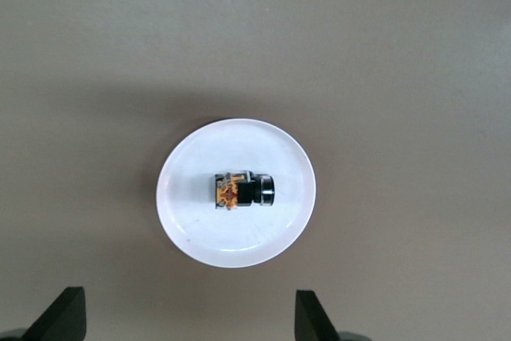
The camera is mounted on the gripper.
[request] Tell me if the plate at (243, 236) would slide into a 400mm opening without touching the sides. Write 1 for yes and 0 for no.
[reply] 1
